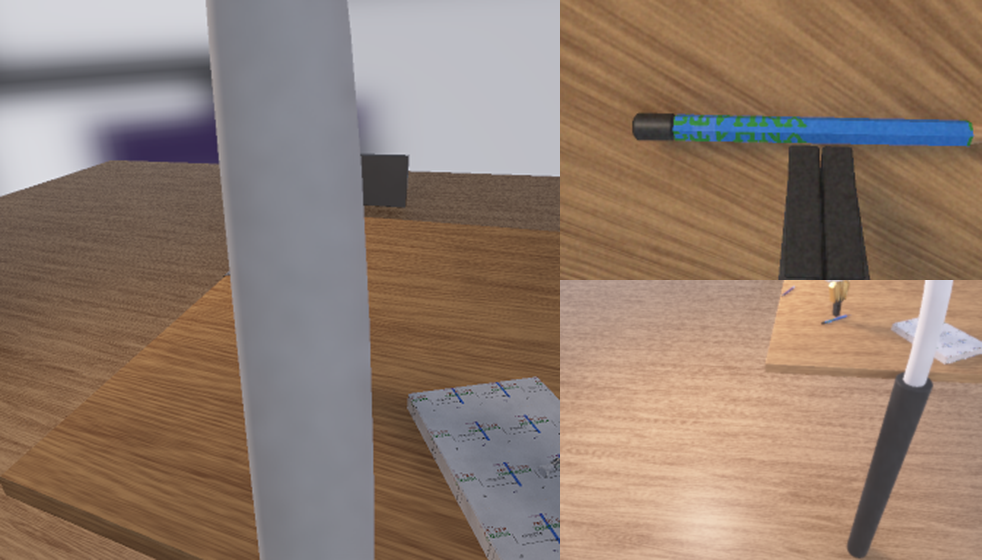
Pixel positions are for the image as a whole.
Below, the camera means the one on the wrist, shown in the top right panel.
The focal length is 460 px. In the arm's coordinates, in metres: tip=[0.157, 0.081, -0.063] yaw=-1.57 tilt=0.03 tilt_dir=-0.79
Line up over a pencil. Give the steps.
Pencil: at (815, 130)
Spot straight below the gripper: (816, 142)
Gap right in the image ≈ -0.001 m
Gap up in the image ≈ 0.005 m
Image right, in the arm's axes = (cos(yaw), sin(yaw)) = (cos(-1.57), sin(-1.57)) = (0.001, -1.000)
Image up, in the arm's axes = (-sin(yaw), cos(yaw)) = (1.000, 0.001)
Move = gap right · image right + gap up · image up = -0.001 · (0.001, -1.000) + 0.005 · (1.000, 0.001) = (0.005, 0.001) m
New position = tip + move = (0.157, 0.081) + (0.005, 0.001) = (0.162, 0.082) m
Length of the move = √(0.005² + 0.001²) = 0.005 m
Lined up before the move (within 0.02 m)? 0.005 < 0.02, so yes
